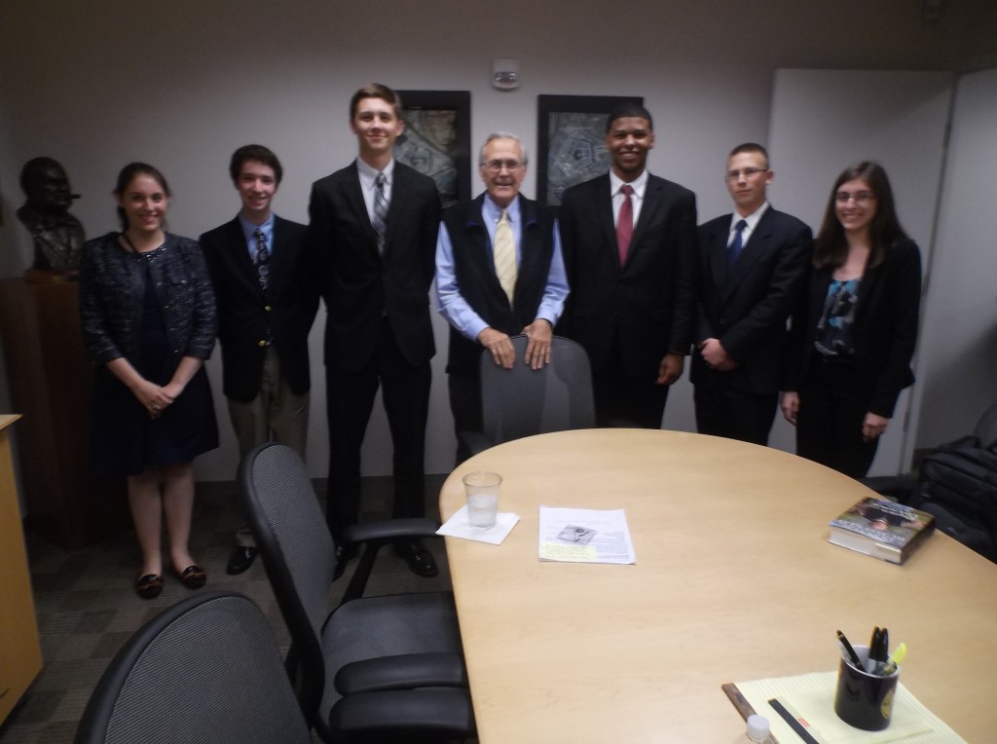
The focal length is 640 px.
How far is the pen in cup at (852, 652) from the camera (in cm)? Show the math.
Edge pixels: (837, 629), (862, 670)
Real span ≈ 6.8 cm
Span in the image = √((862 − 837)² + (670 − 629)²) = 48 px
Depth = focal length × real span ÷ span in the image = 640 × 6.8 ÷ 48 = 90.7 cm
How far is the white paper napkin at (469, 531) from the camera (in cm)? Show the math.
Edge pixels: (436, 533), (519, 517)
Real span ≈ 19.1 cm
Span in the image = √((519 − 436)² + (533 − 517)²) = 85 px
Depth = focal length × real span ÷ span in the image = 640 × 19.1 ÷ 85 = 143.8 cm
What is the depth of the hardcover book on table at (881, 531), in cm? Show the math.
Edge pixels: (838, 515), (922, 543)
Real span ≈ 19.2 cm
Span in the image = √((922 − 838)² + (543 − 515)²) = 89 px
Depth = focal length × real span ÷ span in the image = 640 × 19.2 ÷ 89 = 138.1 cm
